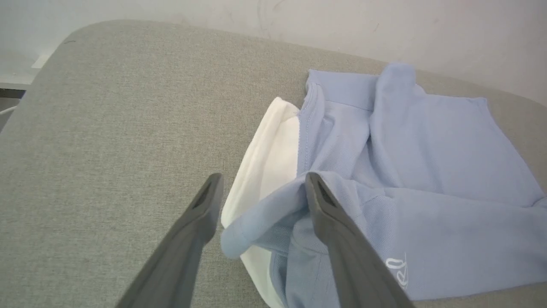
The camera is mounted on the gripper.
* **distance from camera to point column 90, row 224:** 17.2 centimetres
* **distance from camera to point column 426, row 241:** 19.5 centimetres
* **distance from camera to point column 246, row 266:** 16.5 centimetres
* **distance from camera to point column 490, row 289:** 20.5 centimetres
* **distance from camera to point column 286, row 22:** 47.5 centimetres
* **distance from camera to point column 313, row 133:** 22.5 centimetres
